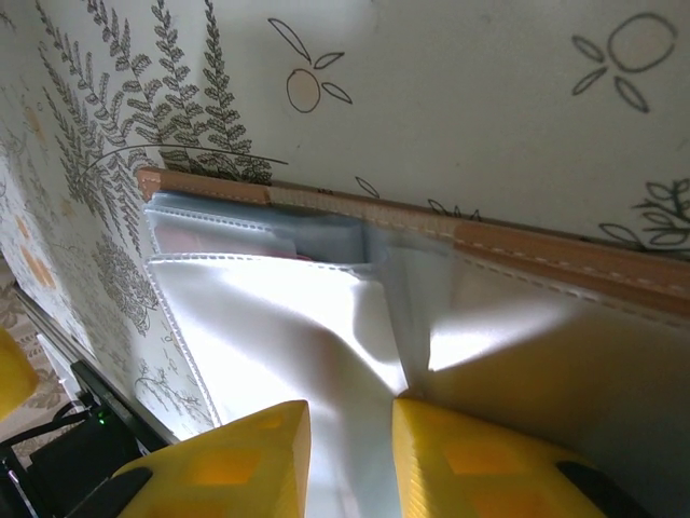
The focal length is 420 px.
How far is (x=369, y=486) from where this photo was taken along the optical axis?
10.8 centimetres

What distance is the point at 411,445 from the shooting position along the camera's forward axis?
0.071m

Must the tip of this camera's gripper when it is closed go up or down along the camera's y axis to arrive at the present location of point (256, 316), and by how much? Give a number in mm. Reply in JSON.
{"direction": "up", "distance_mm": 21}

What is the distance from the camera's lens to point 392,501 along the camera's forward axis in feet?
0.346

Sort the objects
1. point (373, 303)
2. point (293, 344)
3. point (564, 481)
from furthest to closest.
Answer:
point (293, 344) → point (373, 303) → point (564, 481)

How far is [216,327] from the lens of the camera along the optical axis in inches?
4.70

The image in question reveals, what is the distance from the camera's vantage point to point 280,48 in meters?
0.077

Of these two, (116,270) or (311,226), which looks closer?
(311,226)

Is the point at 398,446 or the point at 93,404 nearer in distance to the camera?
the point at 398,446

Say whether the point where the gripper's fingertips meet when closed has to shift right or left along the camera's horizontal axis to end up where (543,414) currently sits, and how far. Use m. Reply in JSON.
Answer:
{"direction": "right", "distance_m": 0.031}

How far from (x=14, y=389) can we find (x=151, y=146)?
7.3 centimetres

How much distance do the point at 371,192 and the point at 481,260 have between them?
0.078 feet

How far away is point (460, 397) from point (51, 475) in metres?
0.349

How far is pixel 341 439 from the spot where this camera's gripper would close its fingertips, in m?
0.016

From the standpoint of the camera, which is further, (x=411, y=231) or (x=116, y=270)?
(x=116, y=270)

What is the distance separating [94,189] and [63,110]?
0.032 m

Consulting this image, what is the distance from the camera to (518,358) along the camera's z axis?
0.067 metres

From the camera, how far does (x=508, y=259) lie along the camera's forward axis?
6.1 centimetres

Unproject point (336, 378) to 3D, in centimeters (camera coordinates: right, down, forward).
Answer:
(-0.3, 2.7, 9.5)

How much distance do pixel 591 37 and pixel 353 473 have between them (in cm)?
10.5

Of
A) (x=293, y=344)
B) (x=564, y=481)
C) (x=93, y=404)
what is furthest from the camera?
(x=93, y=404)

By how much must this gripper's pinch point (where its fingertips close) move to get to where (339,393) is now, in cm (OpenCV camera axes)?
(-0.3, -0.4, 0.4)

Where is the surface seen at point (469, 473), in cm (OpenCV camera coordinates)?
(1.8, 3.2, 6.2)

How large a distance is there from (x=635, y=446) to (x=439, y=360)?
0.104 ft

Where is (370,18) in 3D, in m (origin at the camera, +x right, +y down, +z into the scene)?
(0.003, -0.036, 0.063)

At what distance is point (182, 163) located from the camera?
0.118m

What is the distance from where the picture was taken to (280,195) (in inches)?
3.59
